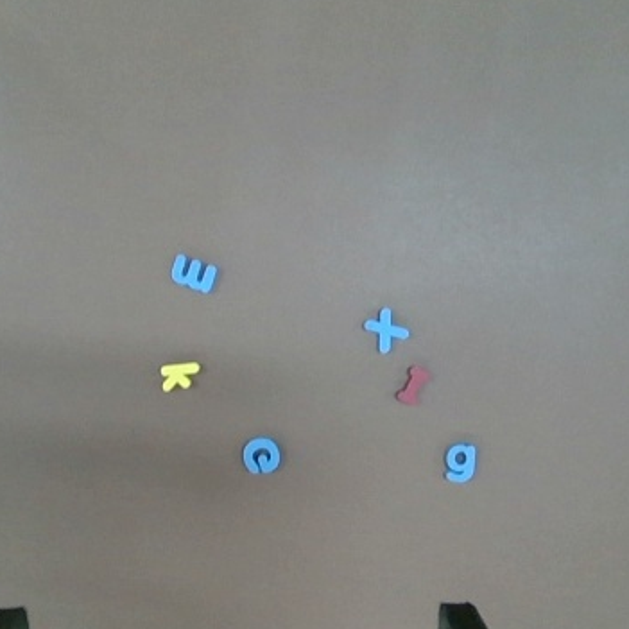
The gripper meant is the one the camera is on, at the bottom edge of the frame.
Tell me how much farther the gripper must advance to line up with the blue cross. Answer: roughly 42.9 centimetres
up or down, tool frame, gripper line to the blue cross, how far Answer: up: 4.2 centimetres
Gripper needs to go left or right to reach the blue cross? Answer: right
